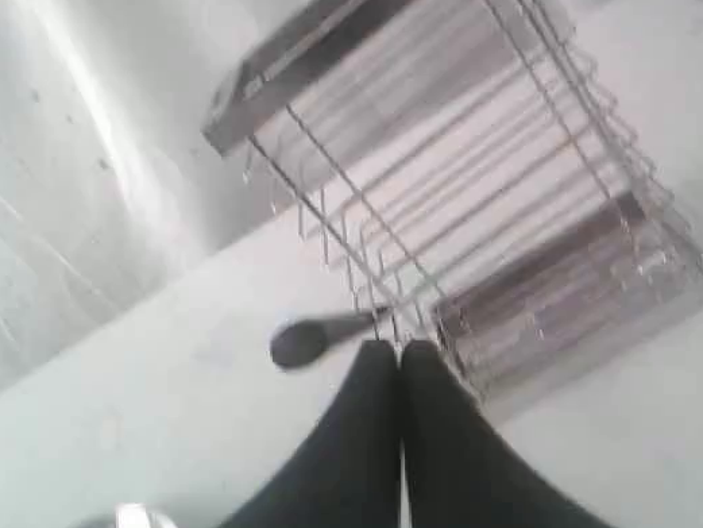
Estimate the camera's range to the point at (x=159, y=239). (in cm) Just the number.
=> 88.7
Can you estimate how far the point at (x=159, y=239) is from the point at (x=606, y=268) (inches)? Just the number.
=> 24.7
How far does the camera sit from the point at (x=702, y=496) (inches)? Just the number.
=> 11.3
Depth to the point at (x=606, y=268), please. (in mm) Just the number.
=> 412
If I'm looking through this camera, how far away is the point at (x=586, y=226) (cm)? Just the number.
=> 44.9
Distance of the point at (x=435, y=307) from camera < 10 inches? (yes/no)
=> no
